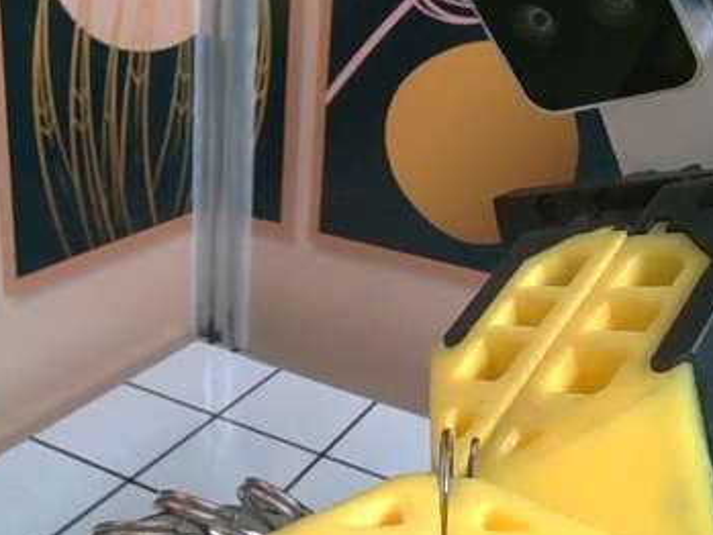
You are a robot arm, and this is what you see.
Of the spot at pixel (556, 264) and the spot at pixel (350, 360), is the latter farther from the camera? Write 1 for yes and 0 for no. -> 1
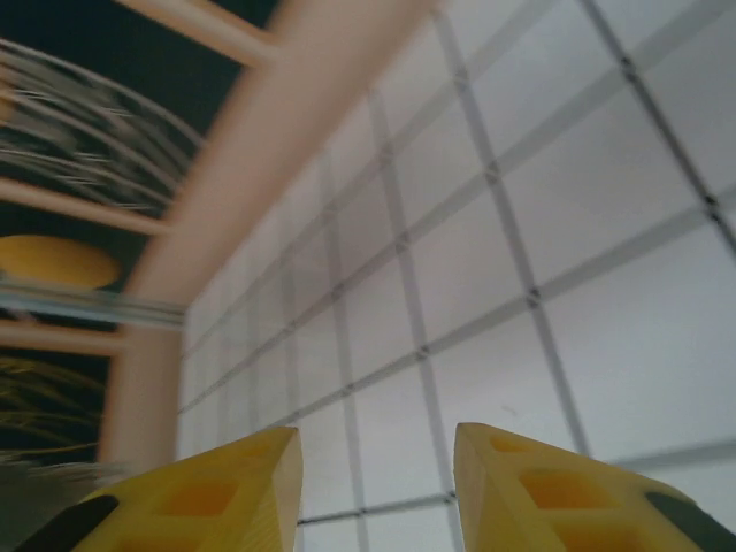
Of the spot at pixel (558, 469) and the spot at pixel (698, 320), is the latter farther from the camera? Write 1 for yes and 0 for no. -> 1
